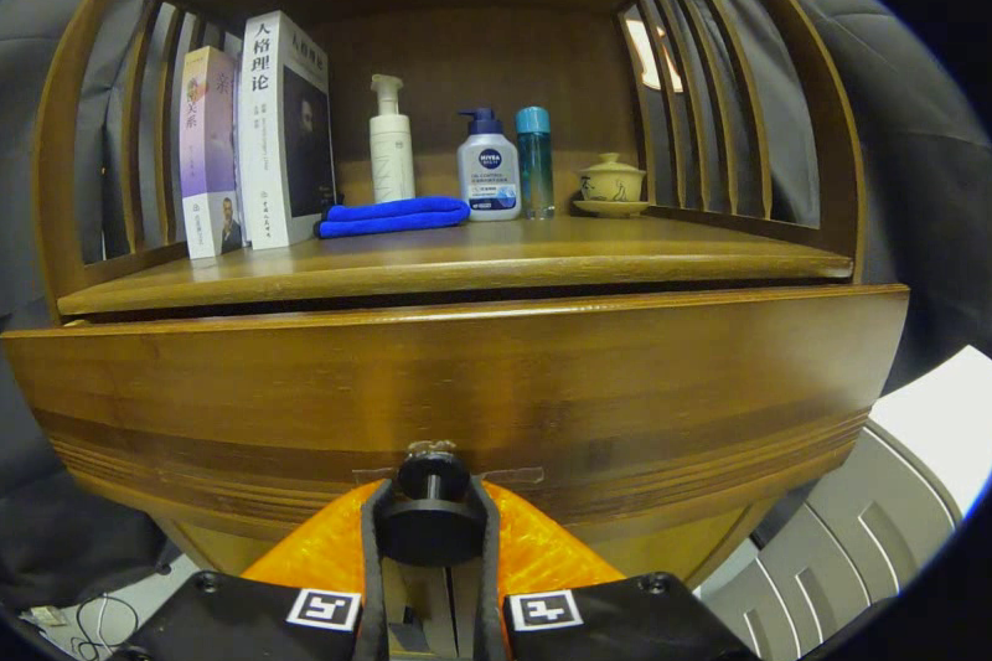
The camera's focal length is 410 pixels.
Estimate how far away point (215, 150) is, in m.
0.289
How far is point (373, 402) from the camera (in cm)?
15.1
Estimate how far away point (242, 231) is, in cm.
34.4
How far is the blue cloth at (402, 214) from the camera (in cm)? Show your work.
Real span ≈ 13.5 cm
Opposite edges: (318, 223), (468, 208)
Span in pixels = √((468 - 318)² + (223 - 208)²) = 151 px
Depth = focal length · real span / span in pixels = 410 · 13.5 / 151 = 36.7 cm
